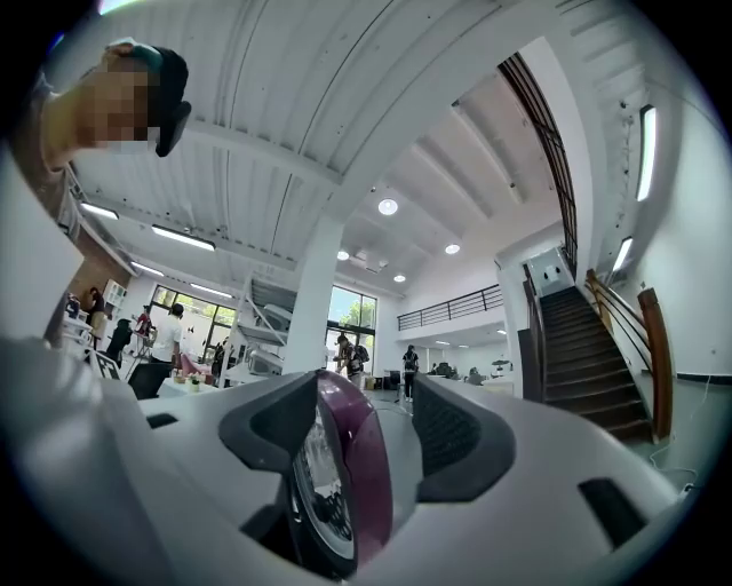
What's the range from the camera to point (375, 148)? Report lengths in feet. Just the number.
3.7
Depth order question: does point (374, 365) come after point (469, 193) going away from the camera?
yes
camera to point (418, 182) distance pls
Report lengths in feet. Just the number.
16.0
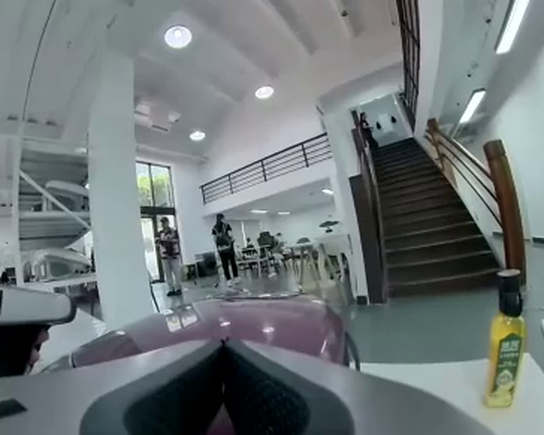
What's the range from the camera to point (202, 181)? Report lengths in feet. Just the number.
27.6
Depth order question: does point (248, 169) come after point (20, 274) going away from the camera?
yes
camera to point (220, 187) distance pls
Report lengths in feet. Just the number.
26.6
